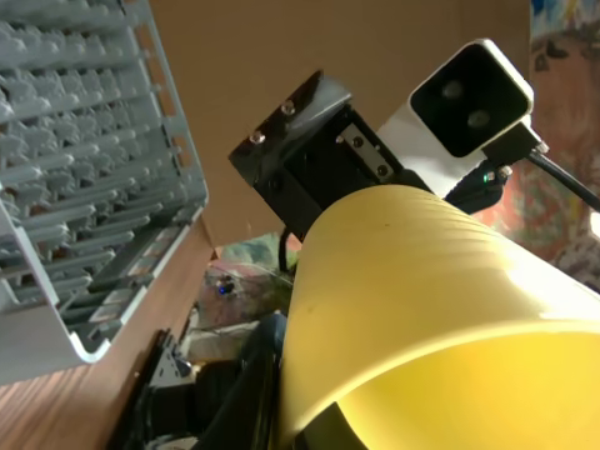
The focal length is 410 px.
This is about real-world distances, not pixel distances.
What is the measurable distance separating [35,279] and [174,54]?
66.8 cm

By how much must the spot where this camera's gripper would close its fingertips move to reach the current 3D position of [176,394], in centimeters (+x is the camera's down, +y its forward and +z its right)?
(19.0, 43.3, -15.9)

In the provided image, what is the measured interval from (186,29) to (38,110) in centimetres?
49.2

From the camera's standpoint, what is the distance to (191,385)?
1.752 ft

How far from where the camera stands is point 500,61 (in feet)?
0.608

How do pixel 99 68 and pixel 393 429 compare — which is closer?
pixel 393 429

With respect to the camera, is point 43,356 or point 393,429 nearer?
point 393,429

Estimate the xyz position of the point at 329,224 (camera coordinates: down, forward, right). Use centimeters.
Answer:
(0.0, 12.7, 0.9)

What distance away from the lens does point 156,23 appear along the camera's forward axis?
80.5cm

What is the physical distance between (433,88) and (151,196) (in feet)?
1.651

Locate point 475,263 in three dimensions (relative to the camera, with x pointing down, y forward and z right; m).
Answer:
(0.007, 0.079, 0.034)

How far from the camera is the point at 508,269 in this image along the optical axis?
0.076 metres

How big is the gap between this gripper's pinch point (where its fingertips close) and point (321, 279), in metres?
0.023

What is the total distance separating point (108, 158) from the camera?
55.3 cm

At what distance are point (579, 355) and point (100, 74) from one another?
2.159 ft

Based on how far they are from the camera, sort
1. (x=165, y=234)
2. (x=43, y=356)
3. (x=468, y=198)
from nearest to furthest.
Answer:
1. (x=468, y=198)
2. (x=43, y=356)
3. (x=165, y=234)

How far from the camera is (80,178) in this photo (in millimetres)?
504

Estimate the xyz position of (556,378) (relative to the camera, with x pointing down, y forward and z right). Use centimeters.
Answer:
(3.9, 10.5, 6.6)

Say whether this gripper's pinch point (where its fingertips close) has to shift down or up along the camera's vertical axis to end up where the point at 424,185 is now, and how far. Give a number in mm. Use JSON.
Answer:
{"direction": "up", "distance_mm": 54}

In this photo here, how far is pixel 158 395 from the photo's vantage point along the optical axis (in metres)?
0.531

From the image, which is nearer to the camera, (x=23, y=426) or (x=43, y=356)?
(x=43, y=356)

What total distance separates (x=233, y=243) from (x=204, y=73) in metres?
0.395

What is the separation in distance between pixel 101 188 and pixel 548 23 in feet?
9.866

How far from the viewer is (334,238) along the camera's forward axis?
113 millimetres

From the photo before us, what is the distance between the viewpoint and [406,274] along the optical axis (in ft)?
0.261

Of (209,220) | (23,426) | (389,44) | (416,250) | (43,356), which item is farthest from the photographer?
(209,220)

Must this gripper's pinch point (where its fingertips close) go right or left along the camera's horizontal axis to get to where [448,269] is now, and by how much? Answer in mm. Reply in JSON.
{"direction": "right", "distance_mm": 32}
